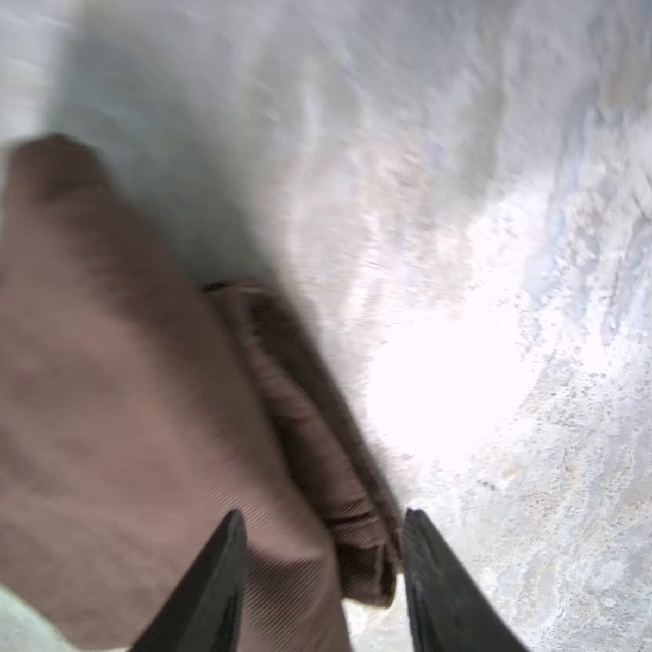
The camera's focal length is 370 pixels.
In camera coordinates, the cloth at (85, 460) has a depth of 6.6in.
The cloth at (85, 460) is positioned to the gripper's left.
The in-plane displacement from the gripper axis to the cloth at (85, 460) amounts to 4.2in to the left and 1.6in down.
